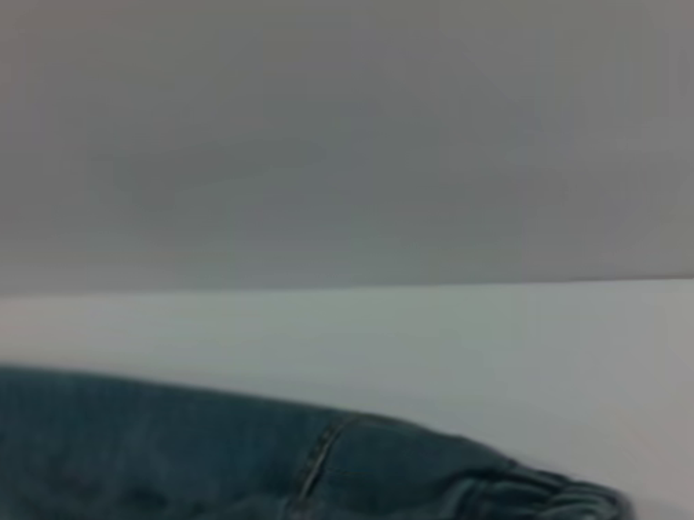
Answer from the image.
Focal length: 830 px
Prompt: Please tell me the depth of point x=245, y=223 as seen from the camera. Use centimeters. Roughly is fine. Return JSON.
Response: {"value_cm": 40}

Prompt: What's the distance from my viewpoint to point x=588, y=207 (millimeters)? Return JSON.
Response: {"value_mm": 328}

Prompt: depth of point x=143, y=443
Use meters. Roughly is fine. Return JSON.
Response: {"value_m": 0.38}

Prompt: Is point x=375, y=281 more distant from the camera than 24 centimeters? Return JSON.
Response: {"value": true}

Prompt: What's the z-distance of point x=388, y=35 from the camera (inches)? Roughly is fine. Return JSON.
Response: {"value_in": 11}

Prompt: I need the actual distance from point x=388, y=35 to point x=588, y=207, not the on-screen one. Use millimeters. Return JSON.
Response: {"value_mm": 108}

